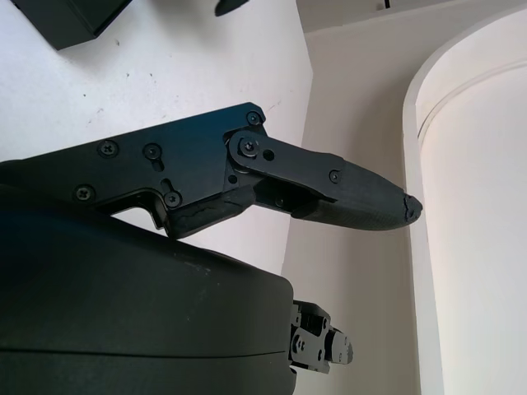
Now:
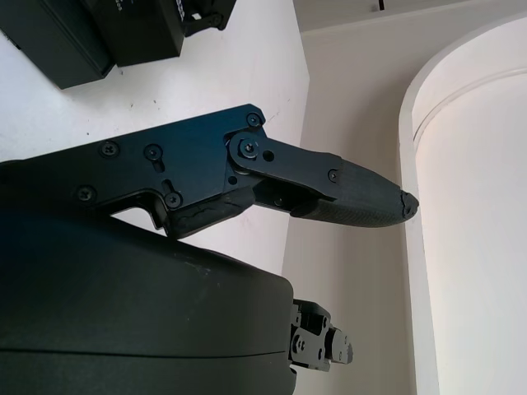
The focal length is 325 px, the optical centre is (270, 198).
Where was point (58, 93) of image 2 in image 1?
[55, 54]
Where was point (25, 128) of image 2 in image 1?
[23, 82]
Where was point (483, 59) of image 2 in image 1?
[487, 54]
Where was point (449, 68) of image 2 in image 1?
[452, 63]
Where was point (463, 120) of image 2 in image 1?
[467, 115]
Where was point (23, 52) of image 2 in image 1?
[21, 10]
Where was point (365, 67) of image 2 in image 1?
[369, 65]
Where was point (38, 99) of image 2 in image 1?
[36, 57]
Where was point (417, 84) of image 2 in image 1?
[419, 78]
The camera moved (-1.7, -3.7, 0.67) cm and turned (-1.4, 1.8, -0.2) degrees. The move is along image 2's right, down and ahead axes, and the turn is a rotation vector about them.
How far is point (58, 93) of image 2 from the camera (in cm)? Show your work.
Match in image 1: (55, 54)
Lens distortion: small
Corrected for the turn = (55, 54) rotated by (1.4, -1.8, 0.2) degrees = (38, 40)
Disparity in y = 40 - 93 = -53 px
Pixels from centre = 40 - 198 = -158 px
Depth = (focal length * move down - pixels from centre * move ahead) / disparity = (325 * (-3.7) - (-158) * 0.67) / (-53) = (-1202.5 - (-105.86)) / (-53) = -1096.64 / (-53) = 20.7 cm
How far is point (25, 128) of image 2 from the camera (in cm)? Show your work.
Match in image 1: (23, 82)
Lens distortion: small
Corrected for the turn = (23, 82) rotated by (1.4, -1.8, 0.2) degrees = (5, 69)
Disparity in y = 69 - 128 = -59 px
Pixels from centre = 69 - 198 = -129 px
Depth = (focal length * move down - pixels from centre * move ahead) / disparity = (325 * (-3.7) - (-129) * 0.67) / (-59) = (-1202.5 - (-86.43)) / (-59) = -1116.07 / (-59) = 18.9 cm
